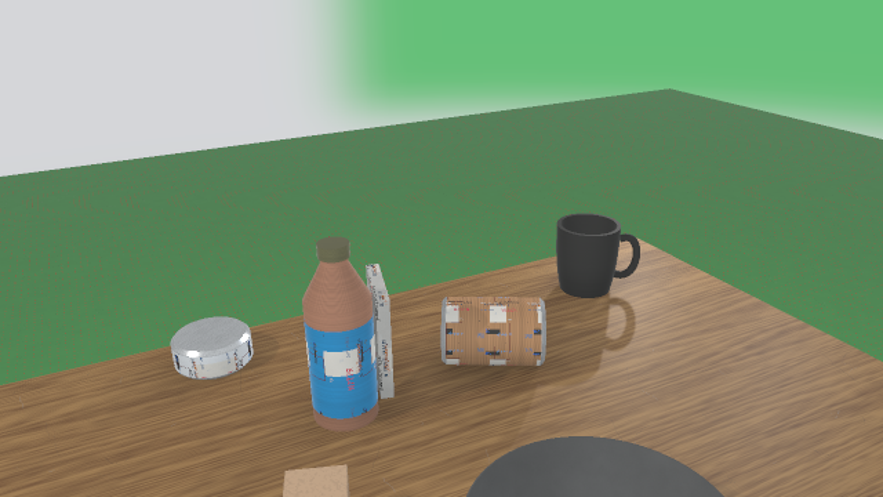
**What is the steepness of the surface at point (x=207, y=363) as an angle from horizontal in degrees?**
89 deg

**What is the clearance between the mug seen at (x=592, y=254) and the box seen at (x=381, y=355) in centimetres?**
26.5 cm

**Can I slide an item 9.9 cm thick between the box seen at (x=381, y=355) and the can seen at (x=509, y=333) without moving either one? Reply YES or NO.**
NO

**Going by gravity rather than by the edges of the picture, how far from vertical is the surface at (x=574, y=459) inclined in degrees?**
43 deg

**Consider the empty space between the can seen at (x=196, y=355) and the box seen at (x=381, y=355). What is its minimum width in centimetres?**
13.4 cm

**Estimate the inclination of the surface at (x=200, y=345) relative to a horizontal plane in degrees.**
2 deg

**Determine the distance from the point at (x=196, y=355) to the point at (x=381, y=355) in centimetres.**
20.3 cm

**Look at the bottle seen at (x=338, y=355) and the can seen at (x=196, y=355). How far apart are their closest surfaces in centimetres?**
11.3 cm

